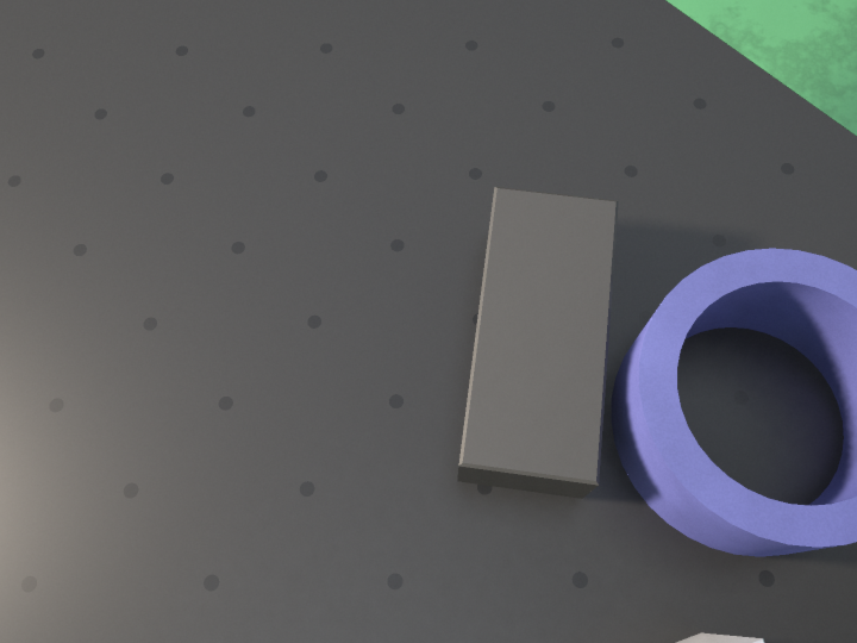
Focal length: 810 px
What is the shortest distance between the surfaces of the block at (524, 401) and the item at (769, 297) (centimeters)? 0.8 centimetres
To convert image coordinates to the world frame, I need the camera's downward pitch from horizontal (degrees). 70°
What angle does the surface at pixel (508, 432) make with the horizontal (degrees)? 0°
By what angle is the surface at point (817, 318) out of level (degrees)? 90°
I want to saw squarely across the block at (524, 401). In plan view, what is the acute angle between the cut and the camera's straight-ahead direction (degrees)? 82°
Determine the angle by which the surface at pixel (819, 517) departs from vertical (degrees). 90°
